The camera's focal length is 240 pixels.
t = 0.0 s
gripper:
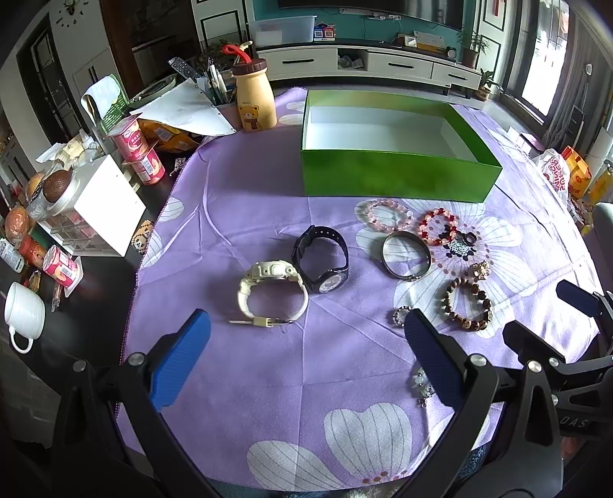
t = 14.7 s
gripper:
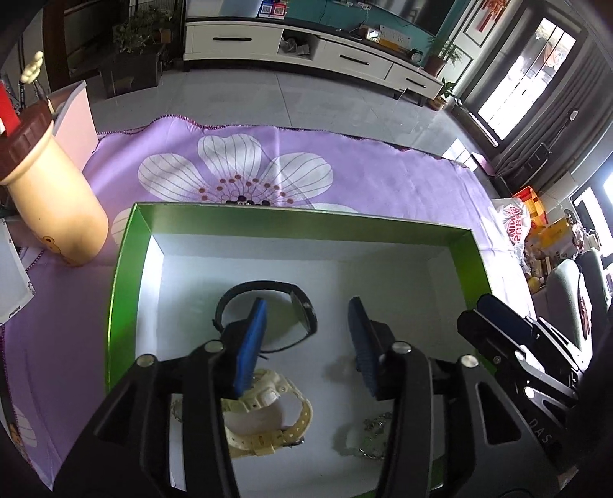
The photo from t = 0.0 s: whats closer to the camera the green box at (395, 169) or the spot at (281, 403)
spot at (281, 403)

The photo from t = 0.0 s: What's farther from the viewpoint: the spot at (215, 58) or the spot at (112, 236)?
spot at (215, 58)

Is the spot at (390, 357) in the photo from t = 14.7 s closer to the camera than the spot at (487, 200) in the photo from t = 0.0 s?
Yes

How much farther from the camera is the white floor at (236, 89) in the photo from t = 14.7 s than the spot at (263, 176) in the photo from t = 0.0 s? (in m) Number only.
0.762

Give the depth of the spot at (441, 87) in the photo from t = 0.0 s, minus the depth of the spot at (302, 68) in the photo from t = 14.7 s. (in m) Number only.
0.237

